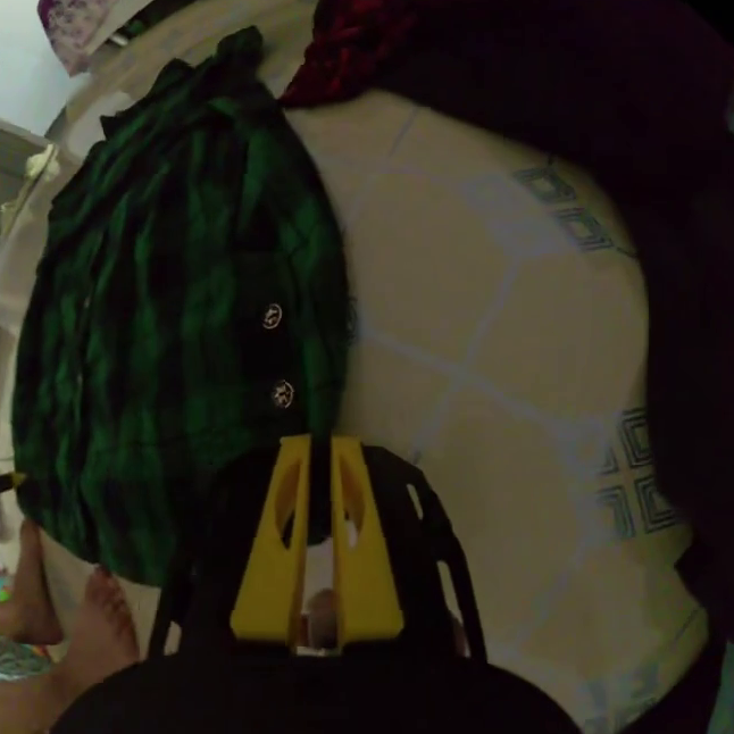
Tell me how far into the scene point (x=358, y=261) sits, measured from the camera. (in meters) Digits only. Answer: 0.215
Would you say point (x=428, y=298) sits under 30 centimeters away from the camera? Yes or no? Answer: Yes.
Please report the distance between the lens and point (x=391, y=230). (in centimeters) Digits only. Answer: 21.3
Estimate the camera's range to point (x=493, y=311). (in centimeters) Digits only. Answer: 18.4
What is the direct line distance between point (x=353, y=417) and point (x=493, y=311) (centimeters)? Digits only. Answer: 10.5
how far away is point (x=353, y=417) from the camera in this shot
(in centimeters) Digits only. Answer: 19.4
